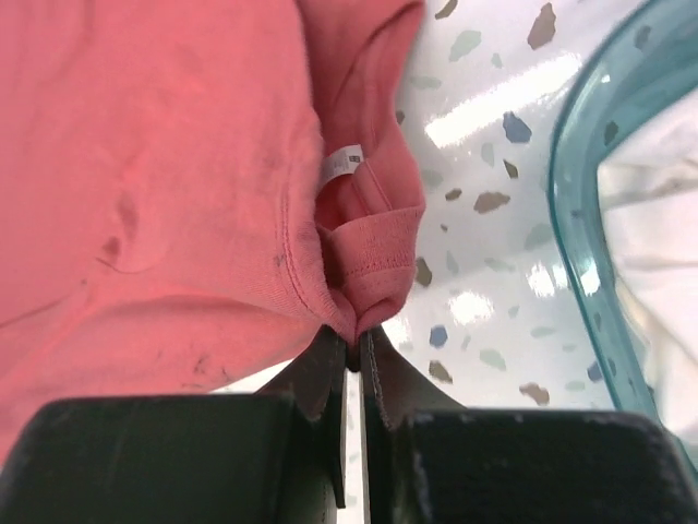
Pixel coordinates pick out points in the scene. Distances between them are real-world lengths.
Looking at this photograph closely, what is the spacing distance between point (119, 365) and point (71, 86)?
0.209 metres

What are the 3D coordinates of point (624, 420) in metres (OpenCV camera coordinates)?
(0.021, 0.012, 0.033)

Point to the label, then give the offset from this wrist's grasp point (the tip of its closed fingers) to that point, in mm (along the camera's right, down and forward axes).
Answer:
(344, 164), offset (-6, -74, 80)

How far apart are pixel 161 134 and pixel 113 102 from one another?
52 millimetres

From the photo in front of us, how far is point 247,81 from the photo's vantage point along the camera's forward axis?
25.3 cm

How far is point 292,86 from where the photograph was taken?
9.14 inches

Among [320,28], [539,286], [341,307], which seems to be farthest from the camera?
[539,286]

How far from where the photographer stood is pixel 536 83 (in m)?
0.238

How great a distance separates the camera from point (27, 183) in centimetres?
34.1

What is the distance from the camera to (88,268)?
1.064 feet

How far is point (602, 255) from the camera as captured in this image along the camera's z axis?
23.6 cm

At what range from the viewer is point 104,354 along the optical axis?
306mm

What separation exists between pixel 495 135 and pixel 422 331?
0.433ft

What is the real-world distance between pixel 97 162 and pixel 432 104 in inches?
9.74

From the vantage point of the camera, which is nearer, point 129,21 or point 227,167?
point 227,167

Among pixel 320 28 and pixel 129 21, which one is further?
pixel 129 21

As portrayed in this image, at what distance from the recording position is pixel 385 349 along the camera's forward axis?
10.5 cm

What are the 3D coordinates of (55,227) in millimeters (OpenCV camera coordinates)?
(-240, -33, 336)
